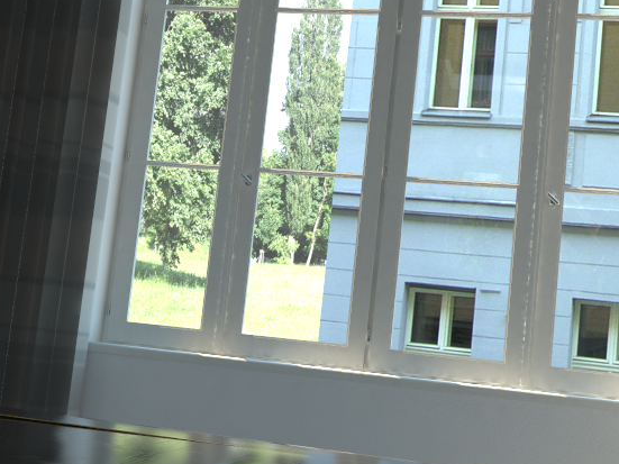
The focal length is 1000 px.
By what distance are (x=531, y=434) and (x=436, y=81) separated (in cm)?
125

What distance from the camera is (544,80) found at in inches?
136

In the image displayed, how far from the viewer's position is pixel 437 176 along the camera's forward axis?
11.4 feet

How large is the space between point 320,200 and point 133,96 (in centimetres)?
85

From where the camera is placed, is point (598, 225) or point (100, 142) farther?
point (100, 142)

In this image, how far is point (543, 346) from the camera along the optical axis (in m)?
3.32

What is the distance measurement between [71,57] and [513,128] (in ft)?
5.33

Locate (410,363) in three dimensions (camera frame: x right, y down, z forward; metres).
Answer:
(0.34, 0.45, 3.40)

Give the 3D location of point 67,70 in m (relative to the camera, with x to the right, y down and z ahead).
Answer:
(-0.89, -0.60, 3.65)

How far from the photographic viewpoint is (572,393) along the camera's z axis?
330 centimetres

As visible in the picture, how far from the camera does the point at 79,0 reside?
369cm

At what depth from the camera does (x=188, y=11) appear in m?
3.76

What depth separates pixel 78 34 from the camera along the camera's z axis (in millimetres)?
3588

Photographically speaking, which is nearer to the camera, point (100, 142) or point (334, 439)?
point (334, 439)

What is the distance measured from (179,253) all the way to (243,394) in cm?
59

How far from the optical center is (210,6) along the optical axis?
3.74 meters

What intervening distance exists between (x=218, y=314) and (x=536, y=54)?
1.43 metres

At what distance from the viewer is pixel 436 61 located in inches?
139

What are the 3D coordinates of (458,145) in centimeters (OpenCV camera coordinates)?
(52, -30, 348)

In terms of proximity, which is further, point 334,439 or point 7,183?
point 7,183

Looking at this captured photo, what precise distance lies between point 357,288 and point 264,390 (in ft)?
1.57
